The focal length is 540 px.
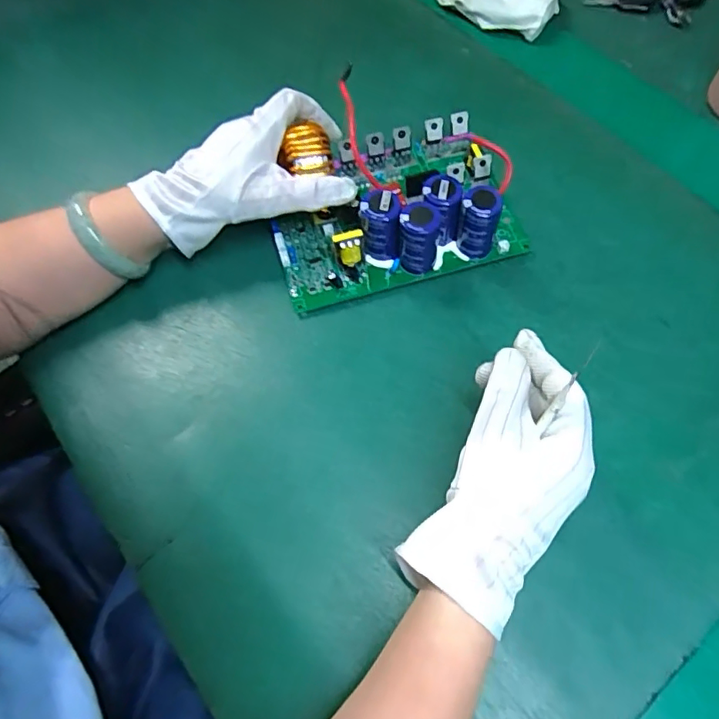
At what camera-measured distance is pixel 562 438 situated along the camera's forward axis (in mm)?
270

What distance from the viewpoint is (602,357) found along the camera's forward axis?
0.393m

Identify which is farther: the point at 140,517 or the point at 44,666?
the point at 140,517

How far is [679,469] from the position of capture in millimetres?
352

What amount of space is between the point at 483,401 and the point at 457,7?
0.461 metres

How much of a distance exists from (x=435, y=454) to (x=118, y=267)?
0.264 m

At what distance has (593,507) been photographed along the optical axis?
0.346m

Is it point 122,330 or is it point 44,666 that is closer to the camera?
point 44,666

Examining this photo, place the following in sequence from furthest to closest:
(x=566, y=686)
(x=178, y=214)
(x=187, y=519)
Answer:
1. (x=178, y=214)
2. (x=187, y=519)
3. (x=566, y=686)

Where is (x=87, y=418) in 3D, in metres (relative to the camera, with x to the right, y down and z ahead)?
(-0.189, 0.042, 0.388)

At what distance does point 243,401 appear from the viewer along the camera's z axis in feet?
1.266

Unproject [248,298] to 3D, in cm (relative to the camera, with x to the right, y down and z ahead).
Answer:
(-8.6, -4.8, 43.0)

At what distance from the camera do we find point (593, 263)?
1.411 ft

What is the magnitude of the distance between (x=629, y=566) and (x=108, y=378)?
0.378 metres

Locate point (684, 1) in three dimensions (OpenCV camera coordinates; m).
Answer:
(0.339, -0.372, 0.542)

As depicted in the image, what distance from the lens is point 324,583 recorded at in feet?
1.099

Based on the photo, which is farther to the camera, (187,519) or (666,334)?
(666,334)

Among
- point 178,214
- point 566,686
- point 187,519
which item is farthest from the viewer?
point 178,214

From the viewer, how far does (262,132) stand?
396 millimetres

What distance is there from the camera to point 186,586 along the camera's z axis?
338 mm

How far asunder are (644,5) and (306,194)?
463mm

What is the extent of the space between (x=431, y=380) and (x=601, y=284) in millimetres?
162

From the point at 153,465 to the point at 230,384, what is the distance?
74 millimetres
